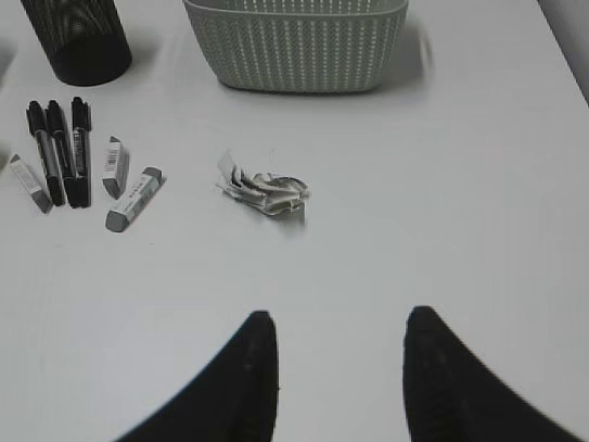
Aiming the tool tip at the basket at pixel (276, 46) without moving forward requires 5.2 cm to the left and 3.4 cm up.
